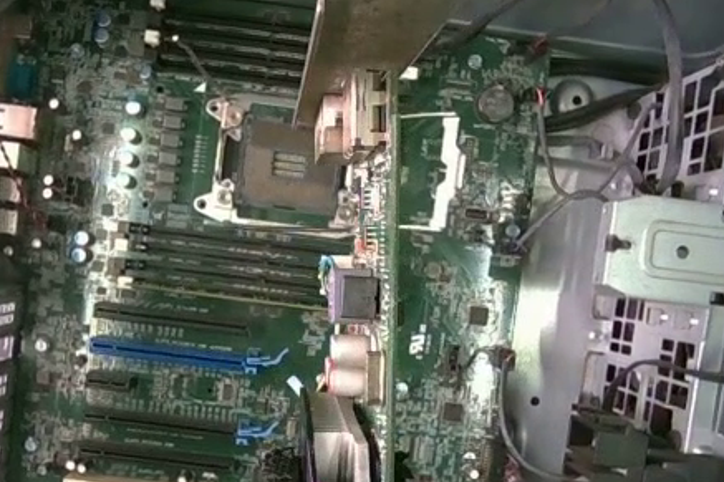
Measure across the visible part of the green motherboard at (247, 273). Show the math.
Physical size ~ 28.7 cm
Edges: (23, 250), (514, 302)
Size in pixels = sqrt((514 - 23)**2 + (302 - 250)**2) = 494 px
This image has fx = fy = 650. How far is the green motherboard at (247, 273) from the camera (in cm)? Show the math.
Distance from the camera = focal length * physical size / size in pixels = 650 * 28.7 / 494 = 37.8 cm
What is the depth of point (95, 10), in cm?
37.1
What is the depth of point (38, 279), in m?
0.377
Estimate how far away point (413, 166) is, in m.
0.379
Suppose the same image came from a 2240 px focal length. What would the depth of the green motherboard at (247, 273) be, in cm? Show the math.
Distance from the camera = focal length * physical size / size in pixels = 2240 * 28.7 / 494 = 130.1 cm
